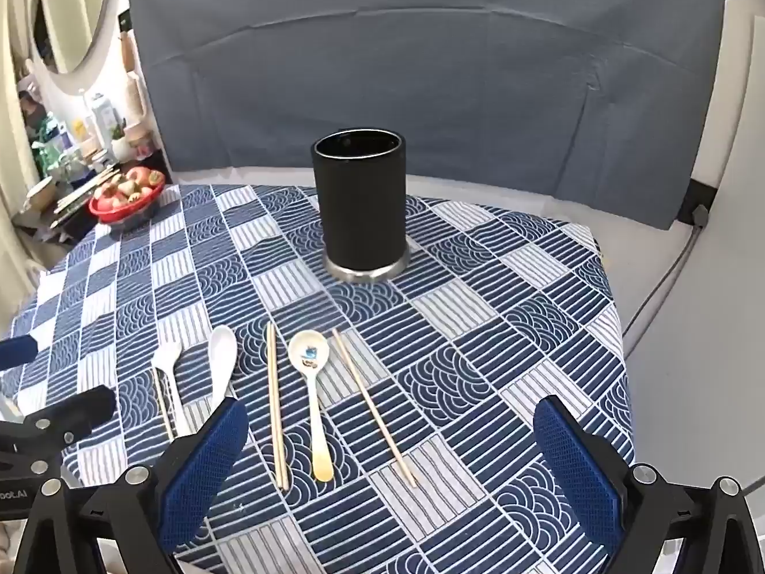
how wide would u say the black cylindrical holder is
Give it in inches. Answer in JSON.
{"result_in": 3.9}
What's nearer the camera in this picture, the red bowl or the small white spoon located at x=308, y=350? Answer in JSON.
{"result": "small white spoon"}
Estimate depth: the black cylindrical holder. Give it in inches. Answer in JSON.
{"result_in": 13.4}
